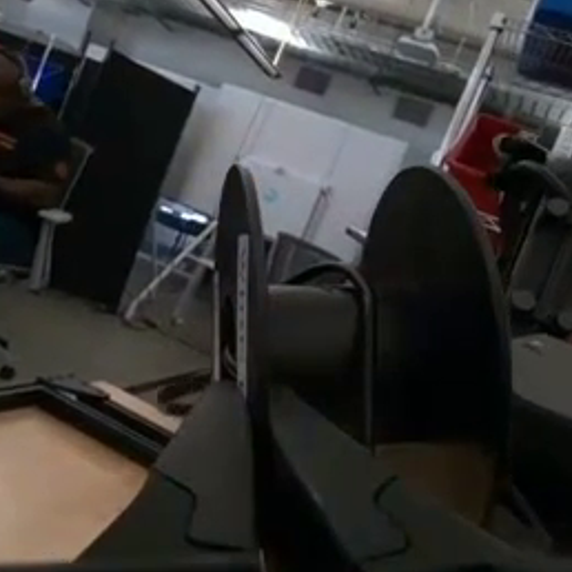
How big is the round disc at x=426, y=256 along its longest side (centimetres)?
5.4
